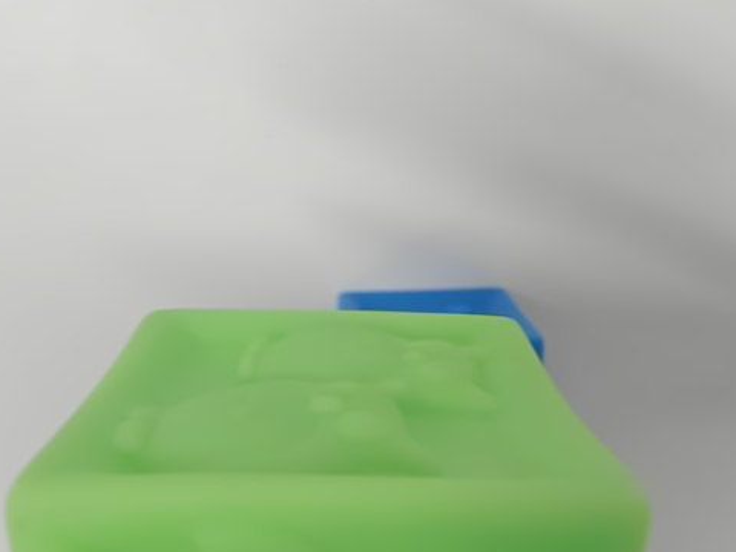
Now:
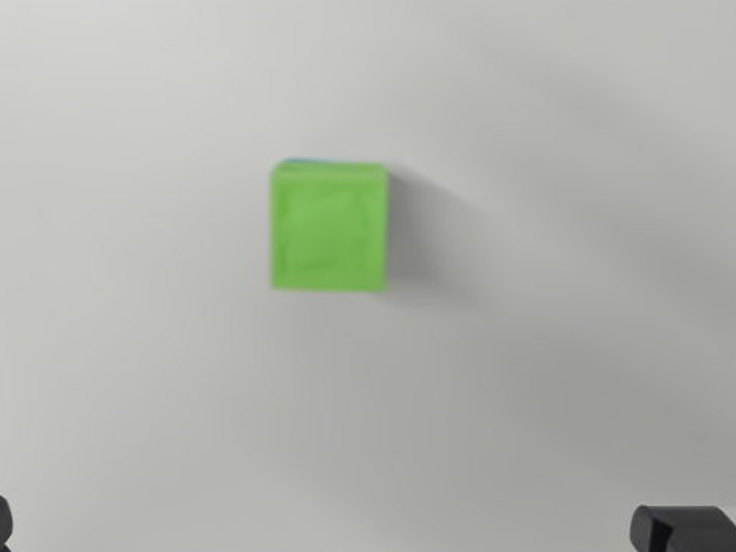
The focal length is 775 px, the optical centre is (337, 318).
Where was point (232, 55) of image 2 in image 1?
[230, 128]
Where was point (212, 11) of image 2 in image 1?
[185, 51]
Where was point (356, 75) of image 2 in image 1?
[461, 139]
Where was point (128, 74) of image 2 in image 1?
[44, 181]
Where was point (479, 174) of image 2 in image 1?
[697, 289]
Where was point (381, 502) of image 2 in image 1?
out of view
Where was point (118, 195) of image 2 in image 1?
[55, 389]
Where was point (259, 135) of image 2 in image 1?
[293, 262]
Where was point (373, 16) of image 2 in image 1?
[486, 27]
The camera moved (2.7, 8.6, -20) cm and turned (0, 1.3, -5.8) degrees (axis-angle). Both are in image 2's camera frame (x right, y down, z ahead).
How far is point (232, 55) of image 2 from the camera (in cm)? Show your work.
In image 1: (230, 128)
Lens distortion: small
With the camera's turn undone = (230, 128) rotated by (0, -1.3, 5.8) degrees = (232, 117)
Parallax in y = 117 - 55 = 62 px
Pixels from centre = 117 - 318 = -201 px
Depth = (focal length · move down - pixels from centre · move ahead) / parallax = (775 · 8.6 - (-201) · (-20)) / 62 = (6665 - 4020) / 62 = 2645 / 62 = 42.7 cm
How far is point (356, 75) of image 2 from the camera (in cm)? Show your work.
In image 1: (461, 139)
Lens distortion: small
With the camera's turn undone = (461, 139) rotated by (0, -1.3, 5.8) degrees = (460, 152)
Parallax in x = 460 - 356 = 104 px
Pixels from centre = 460 - 337 = 123 px
Depth = (focal length · move right - pixels from centre · move ahead) / parallax = (775 · 2.7 - 123 · (-20)) / 104 = (2092.5 - (-2460)) / 104 = 4552.5 / 104 = 43.8 cm
